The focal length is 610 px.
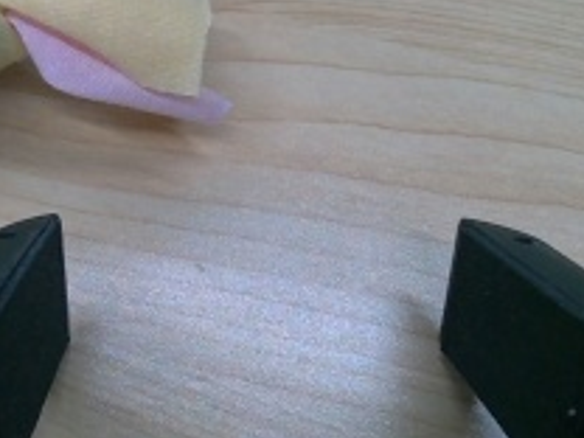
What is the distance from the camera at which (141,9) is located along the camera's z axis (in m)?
0.102

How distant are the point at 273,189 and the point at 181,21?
36 millimetres

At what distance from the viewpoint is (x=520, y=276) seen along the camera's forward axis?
0.079 metres

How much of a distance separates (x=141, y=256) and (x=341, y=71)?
6.2cm

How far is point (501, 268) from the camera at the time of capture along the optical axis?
82 mm

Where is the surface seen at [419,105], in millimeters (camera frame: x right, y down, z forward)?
(26, -24, 135)

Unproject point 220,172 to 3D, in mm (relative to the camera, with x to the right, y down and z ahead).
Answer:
(-15, -9, 121)

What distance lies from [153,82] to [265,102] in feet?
0.100

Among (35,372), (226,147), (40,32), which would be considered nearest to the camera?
(35,372)

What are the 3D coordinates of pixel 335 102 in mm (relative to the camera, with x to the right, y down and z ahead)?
(9, -25, 134)

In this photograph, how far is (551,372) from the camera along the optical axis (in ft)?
0.240

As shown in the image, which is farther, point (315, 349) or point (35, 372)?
point (315, 349)

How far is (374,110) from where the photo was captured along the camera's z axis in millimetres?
133

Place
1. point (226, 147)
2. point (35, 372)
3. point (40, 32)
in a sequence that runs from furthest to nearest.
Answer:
point (226, 147)
point (40, 32)
point (35, 372)

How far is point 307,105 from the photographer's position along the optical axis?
0.132 m

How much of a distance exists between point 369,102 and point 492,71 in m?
0.030

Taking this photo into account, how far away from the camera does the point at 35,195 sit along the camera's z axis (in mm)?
115

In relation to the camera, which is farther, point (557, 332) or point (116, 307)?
point (116, 307)

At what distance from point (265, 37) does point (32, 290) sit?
9.0 centimetres

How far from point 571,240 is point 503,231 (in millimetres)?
40

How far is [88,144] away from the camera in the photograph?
0.122m

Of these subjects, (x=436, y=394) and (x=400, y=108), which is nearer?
(x=436, y=394)

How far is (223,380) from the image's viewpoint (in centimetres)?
10.0
